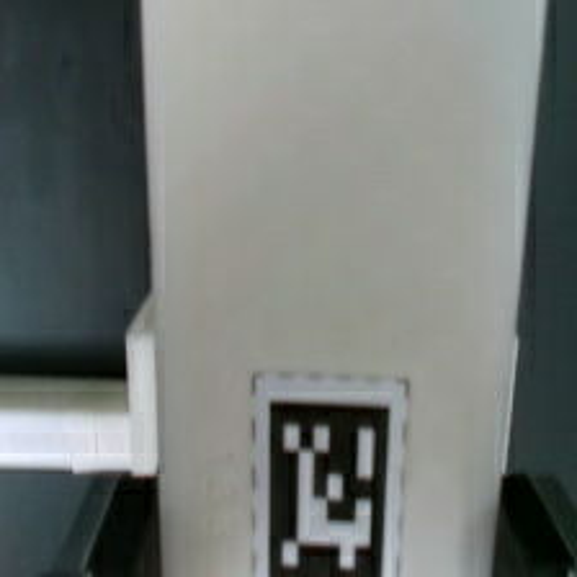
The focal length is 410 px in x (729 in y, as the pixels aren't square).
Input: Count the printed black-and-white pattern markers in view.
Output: one marker
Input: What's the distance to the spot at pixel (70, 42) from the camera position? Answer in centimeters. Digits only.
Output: 23.6
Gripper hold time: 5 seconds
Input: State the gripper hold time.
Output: 5 seconds
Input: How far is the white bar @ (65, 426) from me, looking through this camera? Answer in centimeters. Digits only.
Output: 24.0
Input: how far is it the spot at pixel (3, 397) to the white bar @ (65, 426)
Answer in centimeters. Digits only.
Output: 4.6
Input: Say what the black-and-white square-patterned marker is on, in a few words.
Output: a pale, flat panel
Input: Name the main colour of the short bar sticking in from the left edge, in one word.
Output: White
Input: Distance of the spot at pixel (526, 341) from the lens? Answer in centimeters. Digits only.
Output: 27.3
